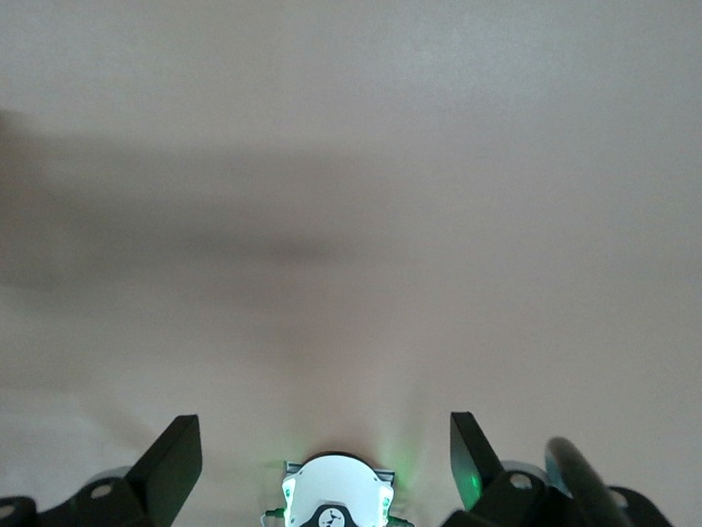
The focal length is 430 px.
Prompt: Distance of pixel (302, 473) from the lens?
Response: Approximately 70.2 centimetres.

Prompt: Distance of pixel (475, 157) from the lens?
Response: Approximately 52.2 centimetres.

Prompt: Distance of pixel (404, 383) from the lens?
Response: Approximately 64.7 centimetres.

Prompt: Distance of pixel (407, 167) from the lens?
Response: Approximately 53.1 centimetres.

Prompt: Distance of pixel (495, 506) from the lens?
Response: Approximately 9.5 centimetres.

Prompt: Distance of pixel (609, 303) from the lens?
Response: Approximately 57.9 centimetres.

